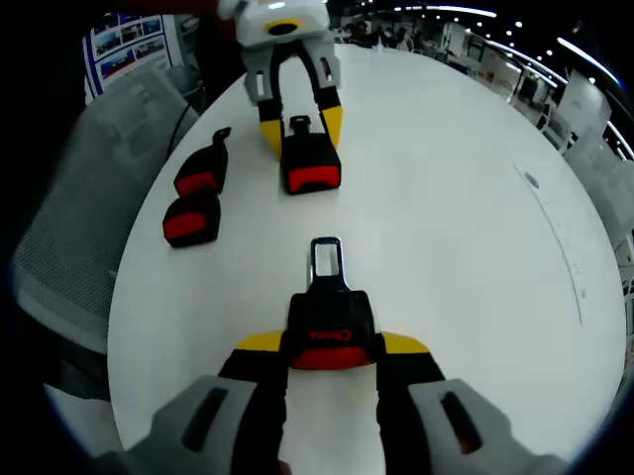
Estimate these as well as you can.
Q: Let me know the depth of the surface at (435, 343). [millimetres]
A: Approx. 122 millimetres.
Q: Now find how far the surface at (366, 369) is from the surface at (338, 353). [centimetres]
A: Approx. 3.4 centimetres.
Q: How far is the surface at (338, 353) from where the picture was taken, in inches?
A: Approx. 4.0 inches.
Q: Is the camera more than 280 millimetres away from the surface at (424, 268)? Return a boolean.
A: False
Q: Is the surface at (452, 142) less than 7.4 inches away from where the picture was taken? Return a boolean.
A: False
